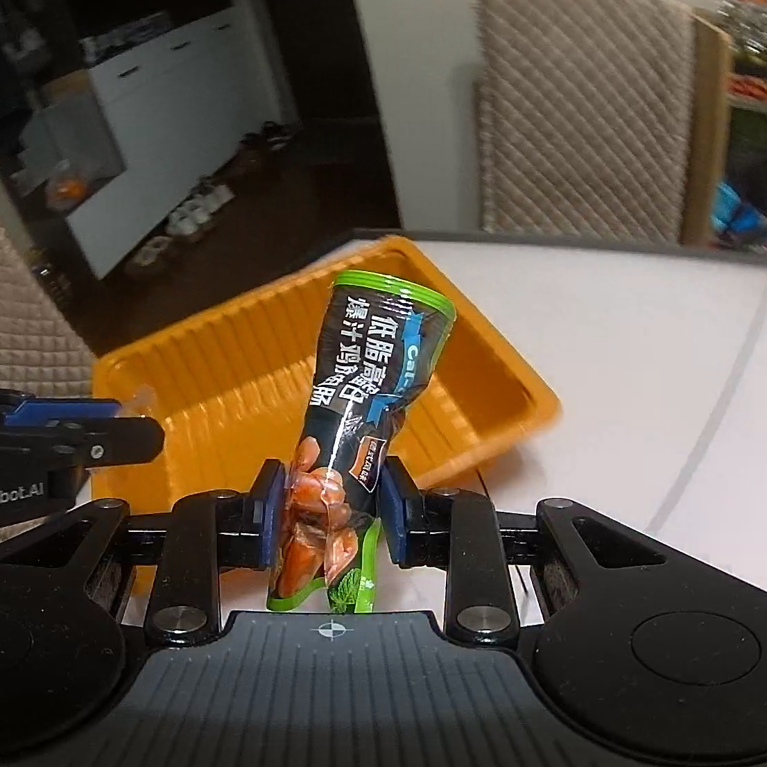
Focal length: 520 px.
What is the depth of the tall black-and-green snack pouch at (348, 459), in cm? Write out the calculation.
Real size ≈ 8.8 cm
Edge pixels: (311, 593), (400, 278)
Size in the image = sqrt((400 - 311)^2 + (593 - 278)^2) = 327 px
Distance = focal length * real size / size in the image = 520 * 8.8 / 327 = 14.0 cm
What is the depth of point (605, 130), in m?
0.850
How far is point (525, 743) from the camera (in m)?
0.036
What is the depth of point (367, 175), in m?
2.355
